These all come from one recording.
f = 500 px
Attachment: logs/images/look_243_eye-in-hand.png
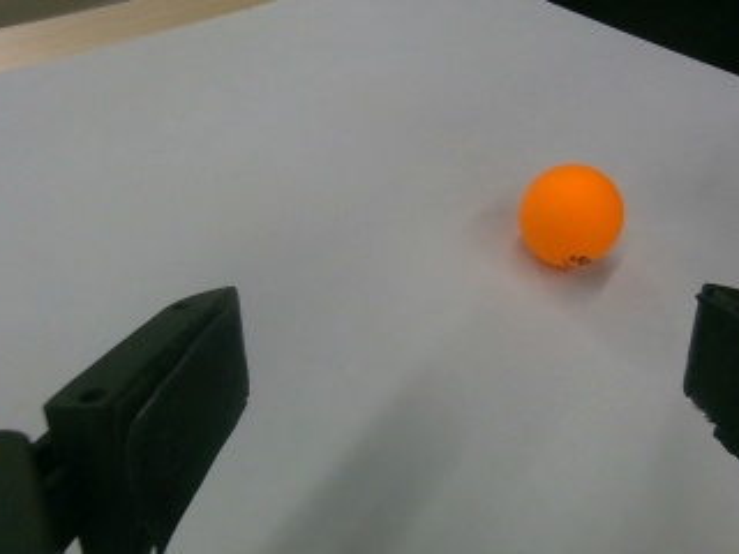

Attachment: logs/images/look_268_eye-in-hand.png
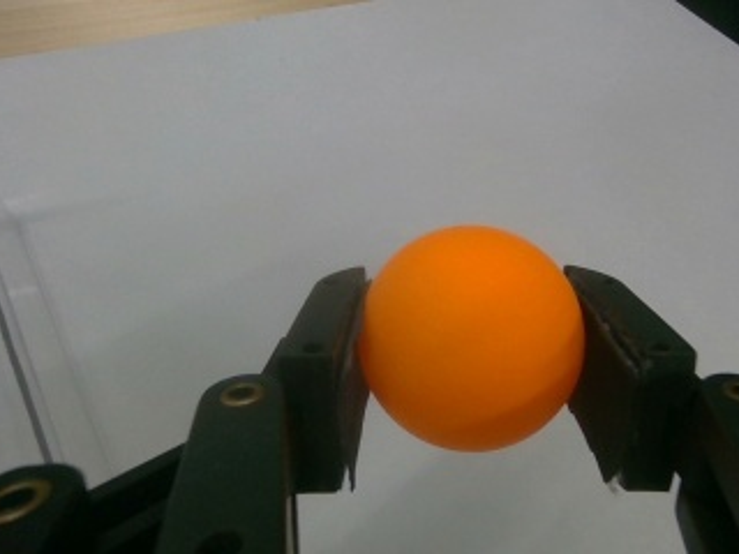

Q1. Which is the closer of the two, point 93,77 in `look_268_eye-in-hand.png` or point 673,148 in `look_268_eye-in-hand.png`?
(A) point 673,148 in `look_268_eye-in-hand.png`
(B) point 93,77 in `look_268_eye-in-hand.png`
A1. (B) point 93,77 in `look_268_eye-in-hand.png`

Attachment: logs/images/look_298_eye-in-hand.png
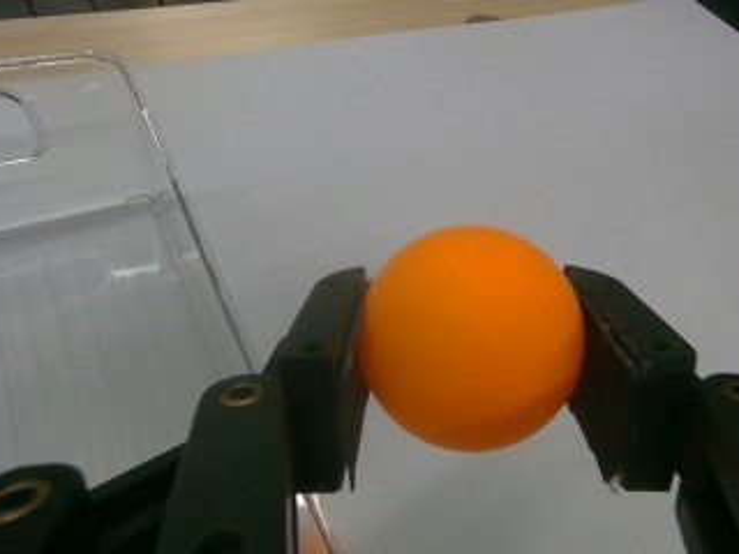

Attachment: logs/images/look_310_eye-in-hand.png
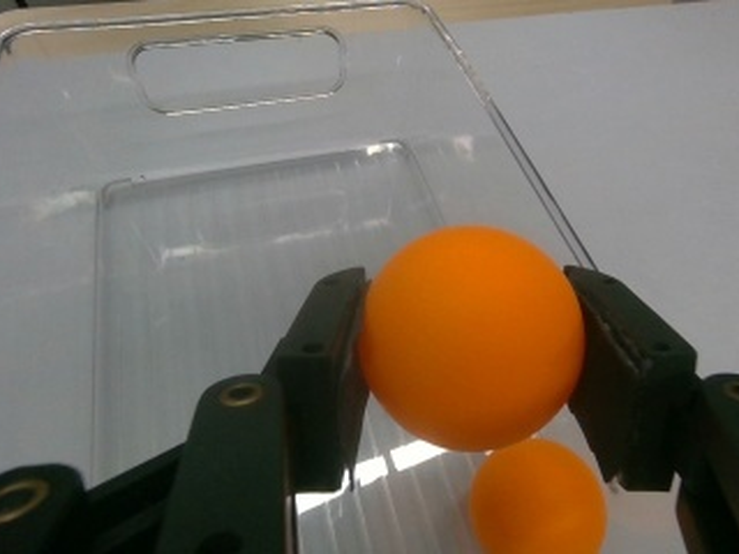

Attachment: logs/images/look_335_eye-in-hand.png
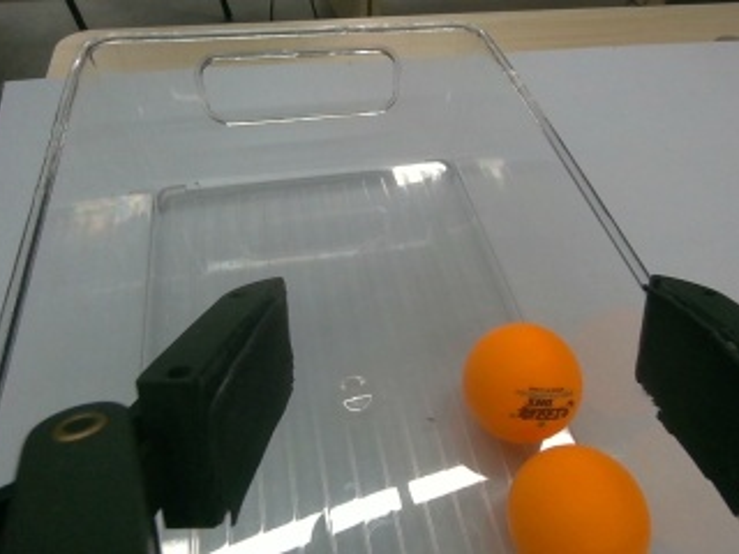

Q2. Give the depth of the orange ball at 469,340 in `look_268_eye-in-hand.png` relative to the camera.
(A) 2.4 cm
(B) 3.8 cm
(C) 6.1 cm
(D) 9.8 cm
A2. (C) 6.1 cm

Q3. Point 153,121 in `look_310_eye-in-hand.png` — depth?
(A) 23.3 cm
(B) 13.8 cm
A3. (A) 23.3 cm

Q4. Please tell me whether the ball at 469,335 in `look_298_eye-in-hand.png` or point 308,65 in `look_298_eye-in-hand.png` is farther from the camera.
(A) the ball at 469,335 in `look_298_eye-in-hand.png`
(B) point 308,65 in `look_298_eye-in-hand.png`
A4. (B) point 308,65 in `look_298_eye-in-hand.png`

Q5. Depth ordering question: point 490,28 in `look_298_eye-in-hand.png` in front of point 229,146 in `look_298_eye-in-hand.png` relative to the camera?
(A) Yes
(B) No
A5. (B) No

